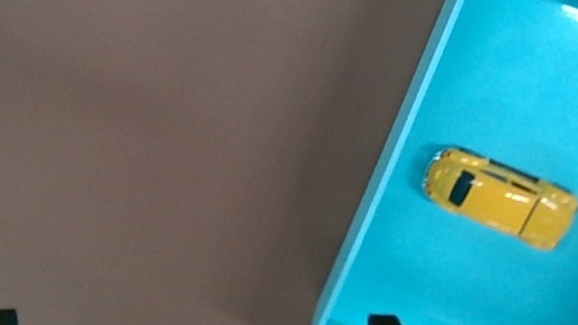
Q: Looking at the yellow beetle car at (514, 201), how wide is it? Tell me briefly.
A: I'd put it at 1.7 inches.
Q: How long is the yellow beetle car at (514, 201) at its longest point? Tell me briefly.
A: 4.1 inches or so.
